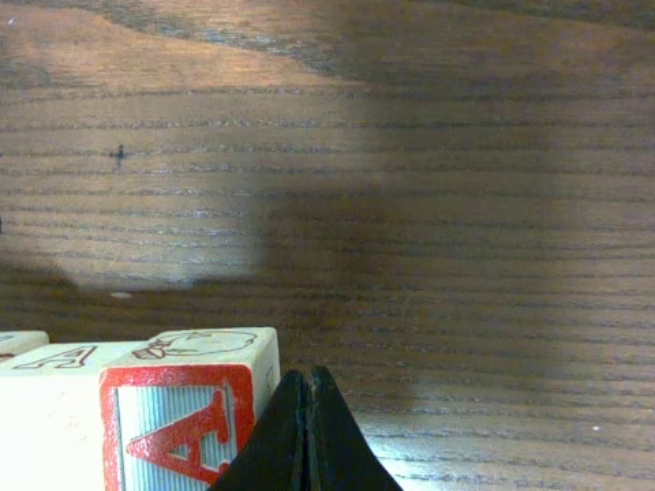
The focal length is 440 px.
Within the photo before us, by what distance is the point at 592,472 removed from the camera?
105 millimetres

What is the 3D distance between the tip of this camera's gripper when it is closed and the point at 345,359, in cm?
1.8

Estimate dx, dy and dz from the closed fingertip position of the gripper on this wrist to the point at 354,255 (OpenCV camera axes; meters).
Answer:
(0.014, -0.032, 0.011)

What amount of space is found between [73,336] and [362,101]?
93 millimetres

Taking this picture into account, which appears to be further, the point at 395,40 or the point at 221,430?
the point at 395,40

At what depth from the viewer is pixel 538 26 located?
0.340 feet

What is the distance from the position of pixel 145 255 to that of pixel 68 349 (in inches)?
1.09

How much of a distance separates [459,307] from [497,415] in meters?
0.027

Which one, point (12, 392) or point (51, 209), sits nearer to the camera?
point (12, 392)

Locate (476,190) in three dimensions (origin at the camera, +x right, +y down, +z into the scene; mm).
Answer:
(34, -13, 105)

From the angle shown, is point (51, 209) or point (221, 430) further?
point (51, 209)

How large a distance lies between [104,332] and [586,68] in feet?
0.428

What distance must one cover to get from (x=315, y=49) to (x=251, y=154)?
29 millimetres

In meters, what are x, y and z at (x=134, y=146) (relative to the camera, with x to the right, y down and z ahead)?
(-0.048, -0.025, 0.107)

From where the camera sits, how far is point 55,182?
108 mm

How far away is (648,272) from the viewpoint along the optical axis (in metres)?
0.104

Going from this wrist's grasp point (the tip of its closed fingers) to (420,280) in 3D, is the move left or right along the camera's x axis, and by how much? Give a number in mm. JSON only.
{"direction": "right", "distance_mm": 29}

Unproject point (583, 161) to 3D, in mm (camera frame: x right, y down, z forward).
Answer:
(58, -19, 104)

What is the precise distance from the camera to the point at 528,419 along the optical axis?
10.5cm

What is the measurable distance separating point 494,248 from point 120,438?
0.088 metres

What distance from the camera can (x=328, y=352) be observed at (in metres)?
0.107

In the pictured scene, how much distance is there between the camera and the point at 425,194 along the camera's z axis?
105 mm

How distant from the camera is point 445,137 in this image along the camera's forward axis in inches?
4.13

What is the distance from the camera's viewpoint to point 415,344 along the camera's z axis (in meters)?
0.106
